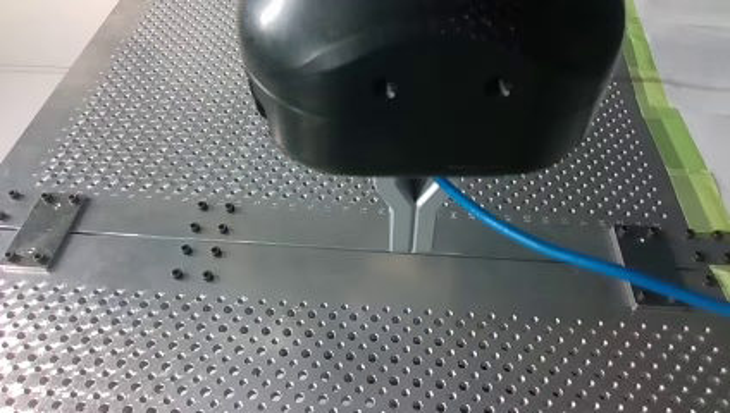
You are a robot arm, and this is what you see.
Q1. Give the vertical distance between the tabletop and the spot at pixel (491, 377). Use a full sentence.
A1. Relative to the tabletop, the height of the spot at pixel (491, 377) is 0.0 in.

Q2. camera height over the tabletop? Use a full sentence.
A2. The lens's height over the tabletop is 17.3 in.

